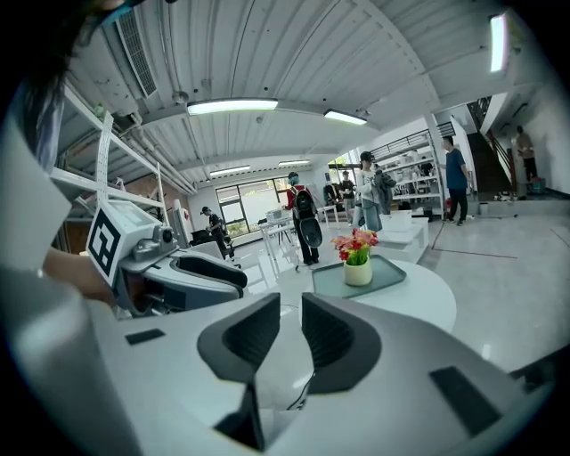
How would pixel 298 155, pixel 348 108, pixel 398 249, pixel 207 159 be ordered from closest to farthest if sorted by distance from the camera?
pixel 398 249 → pixel 348 108 → pixel 207 159 → pixel 298 155

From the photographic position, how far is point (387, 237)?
1333 millimetres

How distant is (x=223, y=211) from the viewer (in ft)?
14.644

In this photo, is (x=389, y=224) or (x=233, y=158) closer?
(x=389, y=224)

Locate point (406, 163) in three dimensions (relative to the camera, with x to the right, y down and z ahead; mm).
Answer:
(3055, -1633, 2664)

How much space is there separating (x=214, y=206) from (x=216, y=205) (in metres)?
0.100

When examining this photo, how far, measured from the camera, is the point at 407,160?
263.7cm

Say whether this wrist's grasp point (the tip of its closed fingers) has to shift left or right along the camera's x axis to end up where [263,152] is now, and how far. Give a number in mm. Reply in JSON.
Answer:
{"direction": "left", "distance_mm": 741}

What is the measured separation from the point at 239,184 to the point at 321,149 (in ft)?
10.473

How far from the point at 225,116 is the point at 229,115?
2.66 inches

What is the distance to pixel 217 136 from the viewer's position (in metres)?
2.377

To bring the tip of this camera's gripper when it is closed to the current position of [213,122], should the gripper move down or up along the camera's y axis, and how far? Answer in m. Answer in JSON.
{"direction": "up", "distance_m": 1.960}

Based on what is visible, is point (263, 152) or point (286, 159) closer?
point (263, 152)

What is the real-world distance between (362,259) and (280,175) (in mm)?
5004

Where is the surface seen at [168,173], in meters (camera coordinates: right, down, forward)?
(-2.673, -1.172, 2.288)

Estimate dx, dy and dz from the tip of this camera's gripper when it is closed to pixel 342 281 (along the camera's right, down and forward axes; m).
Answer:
(0.217, 0.169, 0.385)

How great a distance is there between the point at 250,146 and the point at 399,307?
3949mm

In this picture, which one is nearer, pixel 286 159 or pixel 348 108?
pixel 348 108

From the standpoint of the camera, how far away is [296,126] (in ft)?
9.097

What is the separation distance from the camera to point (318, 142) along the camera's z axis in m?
3.745

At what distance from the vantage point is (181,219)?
1.884 metres

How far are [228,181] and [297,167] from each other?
2640 millimetres

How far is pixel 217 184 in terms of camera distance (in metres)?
4.384

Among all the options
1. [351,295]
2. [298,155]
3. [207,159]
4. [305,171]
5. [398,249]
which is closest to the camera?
[351,295]

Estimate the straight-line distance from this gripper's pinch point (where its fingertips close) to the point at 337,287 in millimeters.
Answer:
442

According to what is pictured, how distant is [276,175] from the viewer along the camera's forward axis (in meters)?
4.899

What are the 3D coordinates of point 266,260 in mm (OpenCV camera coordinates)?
(-493, 757, 2877)
